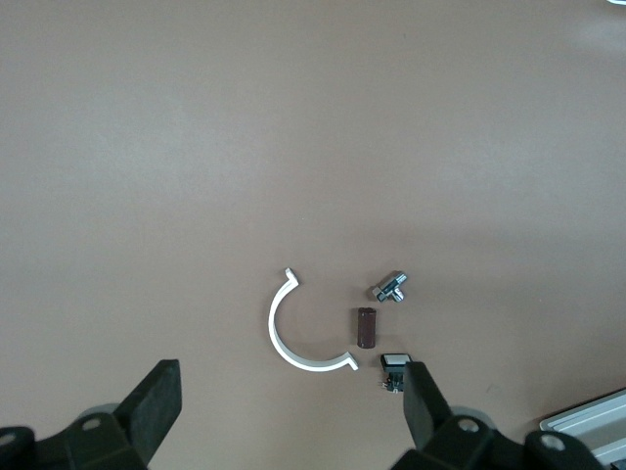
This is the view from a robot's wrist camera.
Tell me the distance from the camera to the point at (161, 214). 59.3 centimetres
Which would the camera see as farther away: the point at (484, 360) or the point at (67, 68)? the point at (484, 360)
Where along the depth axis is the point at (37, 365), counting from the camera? 61.5 centimetres
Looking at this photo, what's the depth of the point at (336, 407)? 65.1 centimetres
